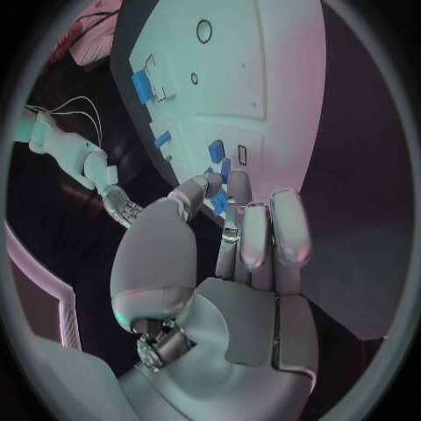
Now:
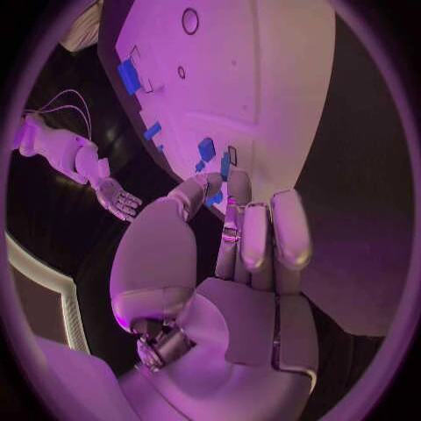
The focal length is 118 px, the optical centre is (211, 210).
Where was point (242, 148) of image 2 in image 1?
[251, 147]
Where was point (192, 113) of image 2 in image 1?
[203, 117]
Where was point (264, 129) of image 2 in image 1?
[272, 124]
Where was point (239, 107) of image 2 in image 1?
[248, 105]
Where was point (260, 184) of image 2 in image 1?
[269, 183]
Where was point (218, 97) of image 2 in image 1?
[229, 98]
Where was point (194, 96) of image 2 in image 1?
[205, 100]
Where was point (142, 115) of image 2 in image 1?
[152, 126]
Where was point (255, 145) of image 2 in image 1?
[264, 141]
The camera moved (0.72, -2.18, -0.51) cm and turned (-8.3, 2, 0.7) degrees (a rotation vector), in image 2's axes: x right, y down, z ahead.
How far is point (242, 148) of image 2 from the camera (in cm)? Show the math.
Match in image 1: (251, 147)
Lens distortion: too large to triangulate
Depth ≈ 12.1 cm
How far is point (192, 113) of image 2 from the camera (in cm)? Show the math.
Match in image 1: (203, 117)
Lens distortion: too large to triangulate
Depth ≈ 13.5 cm
